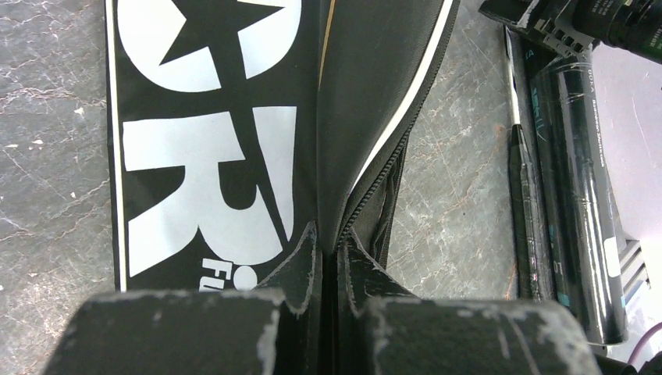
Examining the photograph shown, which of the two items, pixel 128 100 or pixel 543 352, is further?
pixel 128 100

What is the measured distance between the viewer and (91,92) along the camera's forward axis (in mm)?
196

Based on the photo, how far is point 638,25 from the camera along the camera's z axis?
271mm

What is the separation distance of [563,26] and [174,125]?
35.8 centimetres

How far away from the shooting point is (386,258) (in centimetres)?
28.8

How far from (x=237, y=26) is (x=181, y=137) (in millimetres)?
85

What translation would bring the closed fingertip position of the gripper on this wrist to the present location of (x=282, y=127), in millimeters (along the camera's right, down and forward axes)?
(-35, -61, 86)

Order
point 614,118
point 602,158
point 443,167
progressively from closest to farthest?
point 443,167 < point 602,158 < point 614,118

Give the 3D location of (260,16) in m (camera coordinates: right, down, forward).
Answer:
(-0.053, -0.121, 0.236)

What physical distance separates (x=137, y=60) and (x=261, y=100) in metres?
0.078

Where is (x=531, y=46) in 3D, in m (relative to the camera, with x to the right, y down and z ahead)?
(0.243, -0.177, 0.416)

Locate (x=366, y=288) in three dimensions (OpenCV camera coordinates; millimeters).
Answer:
(7, 24, 79)

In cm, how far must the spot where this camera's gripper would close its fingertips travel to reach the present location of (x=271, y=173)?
10.1

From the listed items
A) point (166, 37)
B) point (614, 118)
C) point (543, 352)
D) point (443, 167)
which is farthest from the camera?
point (614, 118)

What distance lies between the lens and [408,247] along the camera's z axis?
0.312m

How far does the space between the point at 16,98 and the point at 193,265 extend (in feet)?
0.430

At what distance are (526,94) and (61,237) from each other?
0.492m

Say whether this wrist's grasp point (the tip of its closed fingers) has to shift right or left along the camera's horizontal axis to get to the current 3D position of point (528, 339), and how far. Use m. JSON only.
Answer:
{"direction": "right", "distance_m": 0.020}

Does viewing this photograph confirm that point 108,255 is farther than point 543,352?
Yes

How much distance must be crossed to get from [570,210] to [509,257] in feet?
0.318

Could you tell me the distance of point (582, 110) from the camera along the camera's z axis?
0.392 meters

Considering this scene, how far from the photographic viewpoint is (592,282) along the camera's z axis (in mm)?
386

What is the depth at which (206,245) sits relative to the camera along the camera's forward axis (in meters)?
0.221

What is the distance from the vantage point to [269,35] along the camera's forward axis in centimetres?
23.9

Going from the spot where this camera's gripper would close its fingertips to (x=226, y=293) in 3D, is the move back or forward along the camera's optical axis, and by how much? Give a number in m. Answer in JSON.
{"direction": "back", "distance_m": 0.115}

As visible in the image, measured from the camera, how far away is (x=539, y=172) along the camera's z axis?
1.426ft

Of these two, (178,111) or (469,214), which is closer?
(178,111)
